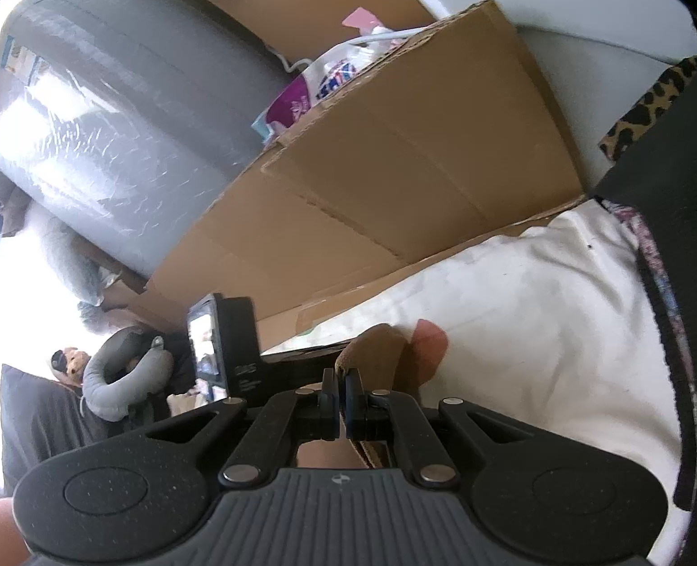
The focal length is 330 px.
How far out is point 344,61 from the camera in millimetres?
272

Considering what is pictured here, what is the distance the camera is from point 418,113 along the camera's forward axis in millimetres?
218

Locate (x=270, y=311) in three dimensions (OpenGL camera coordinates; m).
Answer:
(-0.141, -0.052, -0.591)

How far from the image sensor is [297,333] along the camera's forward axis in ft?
1.668

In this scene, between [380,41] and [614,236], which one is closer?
[614,236]

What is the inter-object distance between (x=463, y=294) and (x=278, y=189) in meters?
0.211

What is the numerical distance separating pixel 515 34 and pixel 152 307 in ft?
2.640

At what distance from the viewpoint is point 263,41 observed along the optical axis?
17.96 inches

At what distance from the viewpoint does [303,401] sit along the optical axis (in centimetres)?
9.3

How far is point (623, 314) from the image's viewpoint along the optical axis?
0.571 feet

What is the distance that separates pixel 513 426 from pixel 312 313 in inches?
17.45

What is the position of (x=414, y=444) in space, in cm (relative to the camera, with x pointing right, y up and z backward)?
(1.4, -3.5, -6.5)

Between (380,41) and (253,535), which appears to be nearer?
(253,535)

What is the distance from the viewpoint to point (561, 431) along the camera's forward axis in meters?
0.173

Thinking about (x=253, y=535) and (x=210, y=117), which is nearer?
(x=253, y=535)

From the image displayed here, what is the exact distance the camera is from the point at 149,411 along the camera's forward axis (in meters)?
0.552

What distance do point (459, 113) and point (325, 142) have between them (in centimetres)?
10.7

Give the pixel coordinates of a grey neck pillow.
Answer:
[122, 379]
